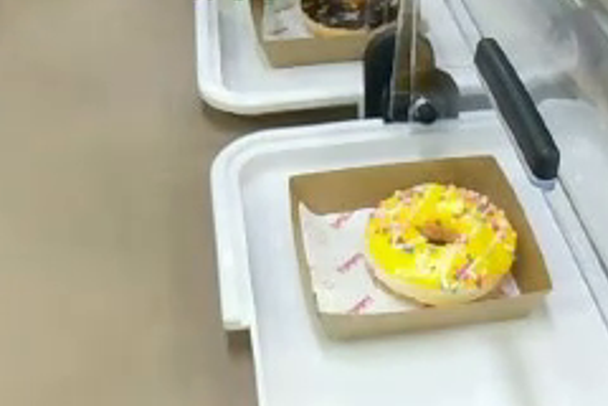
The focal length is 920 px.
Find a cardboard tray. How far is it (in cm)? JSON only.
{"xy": [317, 49], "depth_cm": 75.1}
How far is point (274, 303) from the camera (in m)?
0.56
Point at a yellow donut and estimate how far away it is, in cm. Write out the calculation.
Pixel: (442, 244)
Opposite edges: (366, 243), (515, 243)
Span in the image = 515 − 366 = 149 px
True span ≈ 9.1 cm
Depth = focal length × true span / span in the image = 920 × 9.1 / 149 = 56.2 cm
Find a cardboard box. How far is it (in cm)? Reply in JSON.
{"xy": [363, 186], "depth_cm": 61.6}
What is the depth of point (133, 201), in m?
0.65
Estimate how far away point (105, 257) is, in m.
0.60
